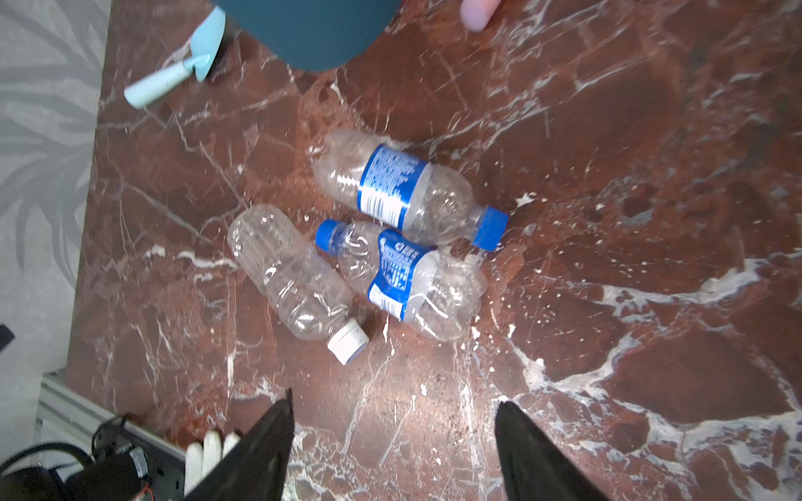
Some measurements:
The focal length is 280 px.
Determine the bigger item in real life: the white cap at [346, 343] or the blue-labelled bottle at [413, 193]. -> the blue-labelled bottle
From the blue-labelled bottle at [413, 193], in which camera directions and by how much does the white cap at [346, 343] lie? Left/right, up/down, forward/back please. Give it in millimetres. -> left 53 mm, down 111 mm and forward 30 mm
